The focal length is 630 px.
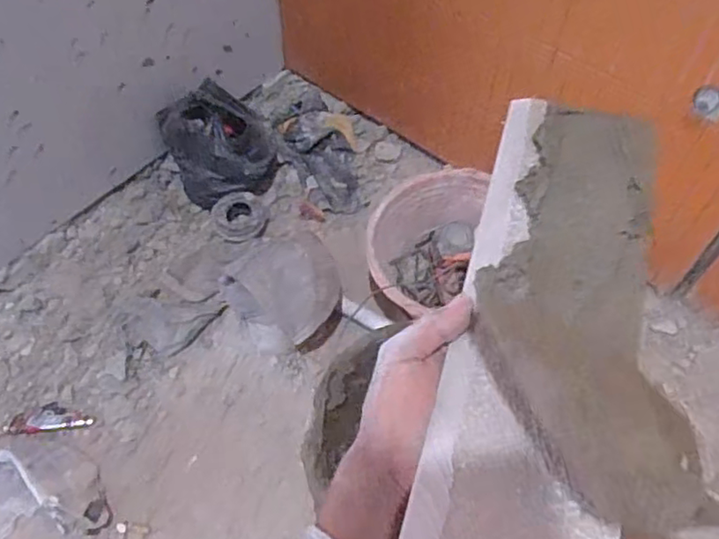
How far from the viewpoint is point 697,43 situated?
0.709 meters

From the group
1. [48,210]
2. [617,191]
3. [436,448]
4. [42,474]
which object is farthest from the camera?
[48,210]

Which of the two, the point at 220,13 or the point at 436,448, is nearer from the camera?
the point at 436,448

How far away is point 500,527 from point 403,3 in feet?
2.853

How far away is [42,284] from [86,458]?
1.088 ft

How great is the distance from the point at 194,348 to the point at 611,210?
675 millimetres

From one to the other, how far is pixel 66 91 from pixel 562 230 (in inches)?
30.64

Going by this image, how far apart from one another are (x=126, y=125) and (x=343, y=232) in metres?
0.406

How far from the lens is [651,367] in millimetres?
934

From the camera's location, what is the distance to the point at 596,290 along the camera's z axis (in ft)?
1.343

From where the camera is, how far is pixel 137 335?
3.095 feet

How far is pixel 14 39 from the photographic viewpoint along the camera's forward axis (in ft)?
2.594

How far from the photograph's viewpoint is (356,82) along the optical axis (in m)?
1.197

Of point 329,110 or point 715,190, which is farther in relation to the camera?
point 329,110

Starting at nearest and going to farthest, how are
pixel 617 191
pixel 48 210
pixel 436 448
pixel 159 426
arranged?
pixel 436 448
pixel 617 191
pixel 159 426
pixel 48 210

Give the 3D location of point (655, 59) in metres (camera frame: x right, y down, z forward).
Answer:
(0.333, -0.237, 0.740)

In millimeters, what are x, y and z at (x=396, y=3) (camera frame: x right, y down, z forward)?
(59, -427, 1022)

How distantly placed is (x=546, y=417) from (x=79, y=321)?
0.844 m

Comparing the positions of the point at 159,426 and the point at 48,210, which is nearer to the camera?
the point at 159,426

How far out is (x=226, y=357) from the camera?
37.00 inches

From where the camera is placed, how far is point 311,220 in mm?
1086

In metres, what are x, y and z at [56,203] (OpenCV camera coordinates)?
(-0.500, -0.109, 1.014)

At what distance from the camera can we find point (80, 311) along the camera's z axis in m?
0.992
